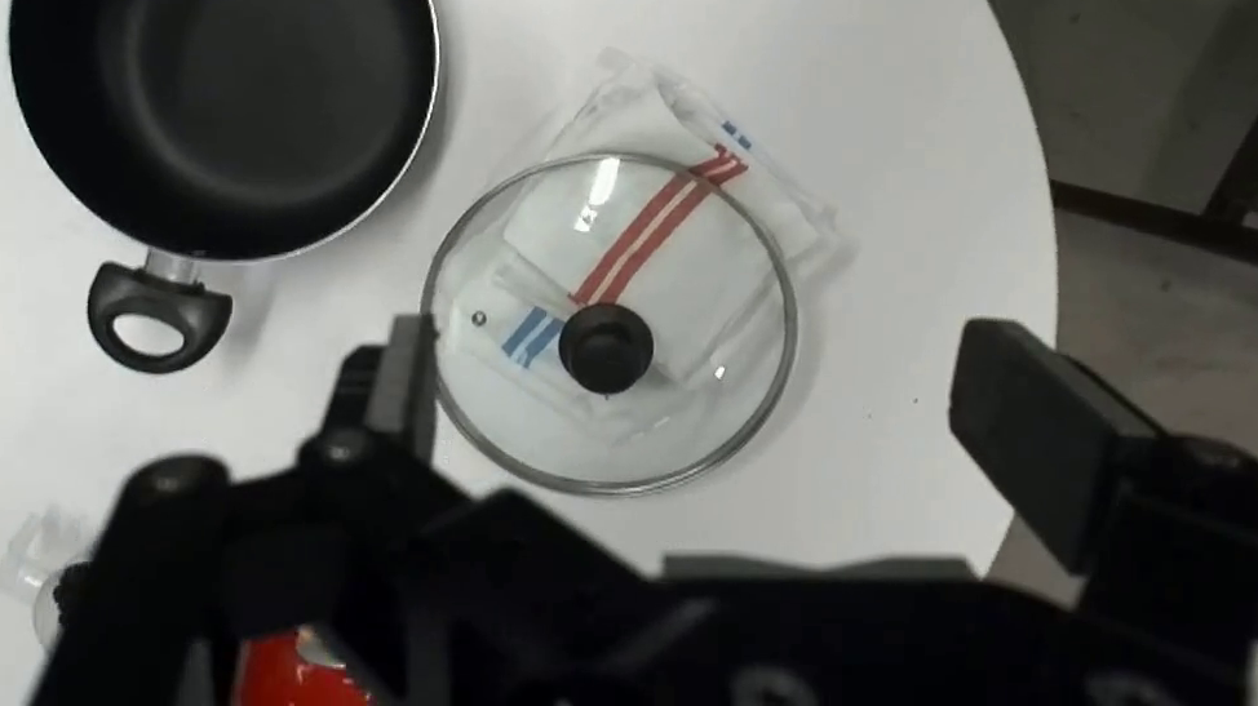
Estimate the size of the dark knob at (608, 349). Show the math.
Actual span: about 5.6 cm
Opposite edges: (574, 315), (639, 380)
Span in the image = sqrt((639 - 574)^2 + (380 - 315)^2) = 92 px
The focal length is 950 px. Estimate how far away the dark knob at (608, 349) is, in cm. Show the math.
Distance = focal length * actual span / span in the image = 950 * 5.6 / 92 = 57.8 cm
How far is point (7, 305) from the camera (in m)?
0.68
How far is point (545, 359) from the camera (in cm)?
64.3
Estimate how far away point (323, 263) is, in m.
0.65
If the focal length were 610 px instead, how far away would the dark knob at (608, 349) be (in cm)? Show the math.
Distance = focal length * actual span / span in the image = 610 * 5.6 / 92 = 37.1 cm
